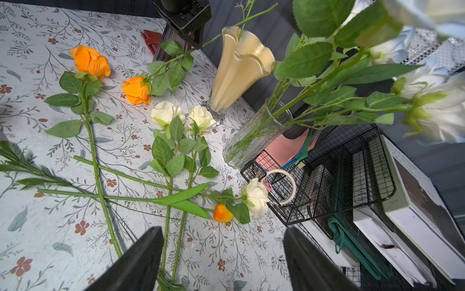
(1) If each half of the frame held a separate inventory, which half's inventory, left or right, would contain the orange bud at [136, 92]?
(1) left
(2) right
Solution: 1
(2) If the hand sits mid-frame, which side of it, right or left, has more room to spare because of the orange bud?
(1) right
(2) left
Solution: 1
